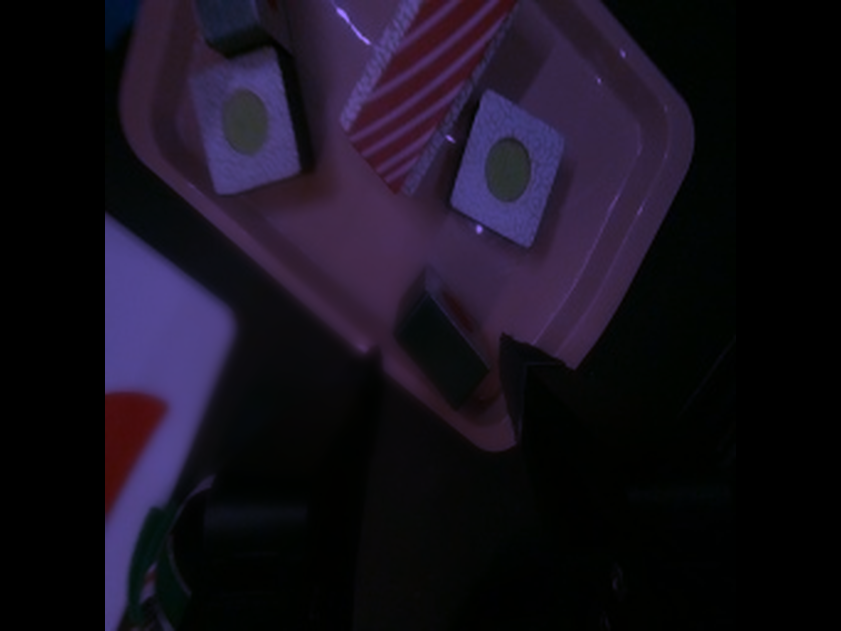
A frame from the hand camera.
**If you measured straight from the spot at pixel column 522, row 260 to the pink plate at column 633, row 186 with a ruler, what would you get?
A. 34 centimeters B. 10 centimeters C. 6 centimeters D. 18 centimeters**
C

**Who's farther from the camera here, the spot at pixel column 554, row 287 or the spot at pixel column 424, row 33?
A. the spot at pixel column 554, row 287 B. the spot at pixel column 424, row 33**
A

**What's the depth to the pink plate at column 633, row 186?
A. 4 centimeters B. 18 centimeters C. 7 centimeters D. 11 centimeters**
B

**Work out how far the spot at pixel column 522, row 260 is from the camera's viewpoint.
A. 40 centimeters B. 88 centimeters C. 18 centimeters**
C

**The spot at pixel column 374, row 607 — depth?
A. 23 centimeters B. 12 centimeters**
A

